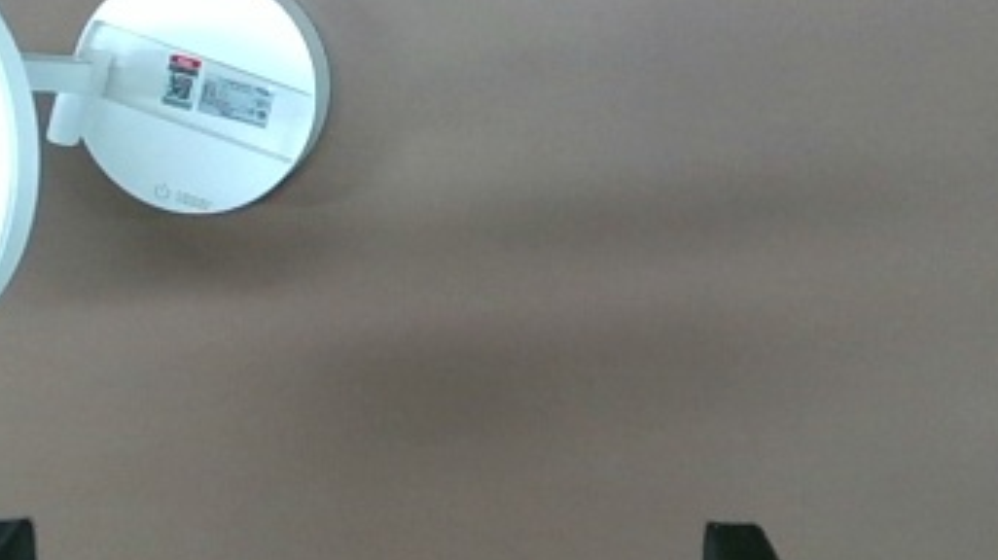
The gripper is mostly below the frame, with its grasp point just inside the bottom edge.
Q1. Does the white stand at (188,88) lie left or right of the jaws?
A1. Should be left.

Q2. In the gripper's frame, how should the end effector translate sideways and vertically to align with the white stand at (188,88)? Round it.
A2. You'd move 0.11 m left and 0.04 m up.

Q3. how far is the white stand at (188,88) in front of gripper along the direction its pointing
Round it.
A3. Around 0.37 m forward.

